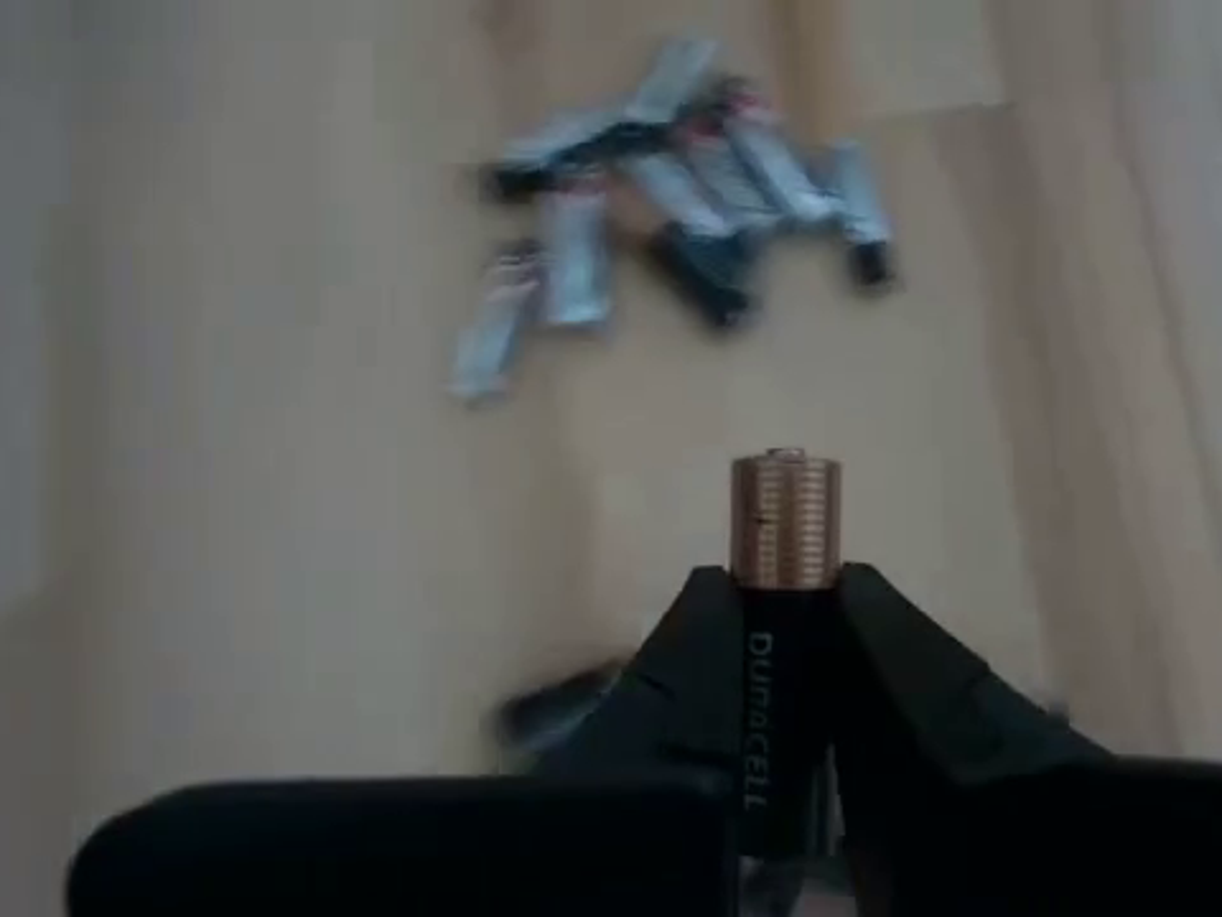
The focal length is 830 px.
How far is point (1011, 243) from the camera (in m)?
0.227
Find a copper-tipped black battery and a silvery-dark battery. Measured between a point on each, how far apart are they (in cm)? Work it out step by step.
Copper-tipped black battery: at (787, 482), depth ≈ 9.7 cm
Silvery-dark battery: at (576, 202), depth ≈ 22.5 cm
Gap across the image ≈ 8.4 cm
Depth gap = 22.5 - 9.7 = 12.8 cm
Total distance = √(gap across the image² + depth gap²) = √(8.4² + 12.8²) = 15.3 cm
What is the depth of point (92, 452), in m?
0.218
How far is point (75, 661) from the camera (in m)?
0.208
